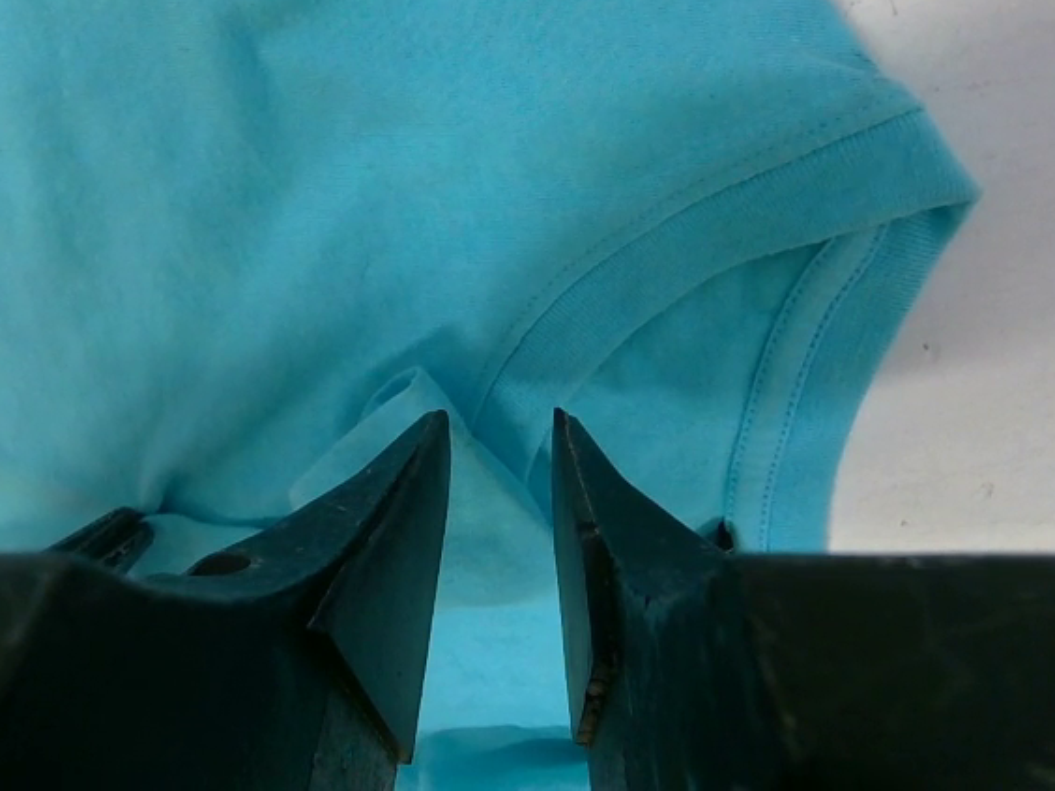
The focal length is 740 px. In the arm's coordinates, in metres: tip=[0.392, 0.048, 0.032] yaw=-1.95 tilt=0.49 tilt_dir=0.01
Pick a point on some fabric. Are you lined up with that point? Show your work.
Fabric: at (287, 174)
Spot straight below the gripper: (517, 388)
Gap right in the picture ≈ -0.050 m
Gap up in the picture ≈ 0.046 m
Picture right, in the arm's axes = (cos(yaw), sin(yaw)) = (cos(-1.95), sin(-1.95)) = (-0.370, -0.929)
Picture up, in the arm's axes = (-sin(yaw), cos(yaw)) = (0.929, -0.370)
Move = gap right * picture right + gap up * picture up = -0.050 * (-0.370, -0.929) + 0.046 * (0.929, -0.370) = (0.061, 0.029) m
Target = tip + move = (0.392, 0.048) + (0.061, 0.029) = (0.453, 0.077) m
Distance to move = sqrt(0.061^2 + 0.029^2) = 0.068 m
Lined up (within 0.02 m)? 0.068 >= 0.02, so no
